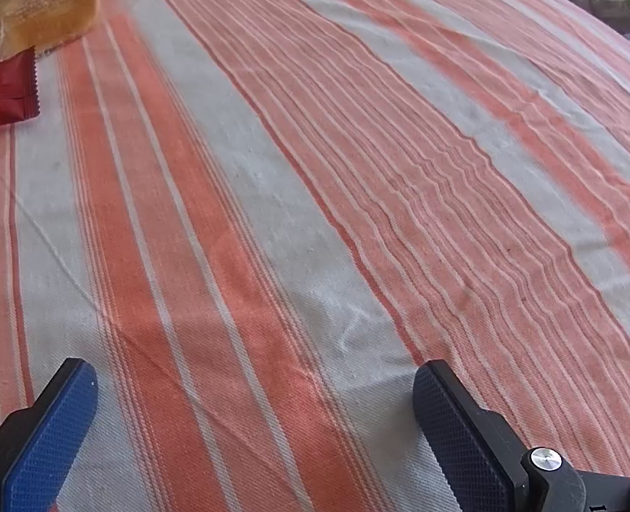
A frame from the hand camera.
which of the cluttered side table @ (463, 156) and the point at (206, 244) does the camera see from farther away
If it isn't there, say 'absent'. absent
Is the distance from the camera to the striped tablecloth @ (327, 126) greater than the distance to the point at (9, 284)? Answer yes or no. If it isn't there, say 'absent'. Yes.
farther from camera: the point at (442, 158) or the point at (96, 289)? point at (442, 158)
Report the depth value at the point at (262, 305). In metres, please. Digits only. 0.131
